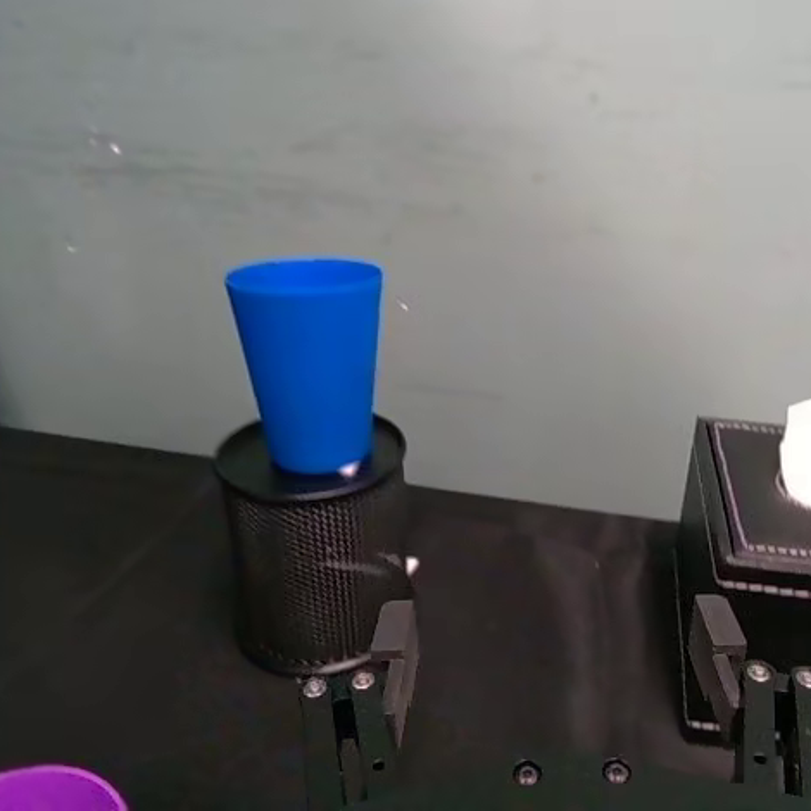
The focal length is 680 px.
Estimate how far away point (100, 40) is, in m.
0.670
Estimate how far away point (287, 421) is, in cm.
27.6
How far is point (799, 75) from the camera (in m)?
0.545
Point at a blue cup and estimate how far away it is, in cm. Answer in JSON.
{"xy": [304, 311], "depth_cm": 25.2}
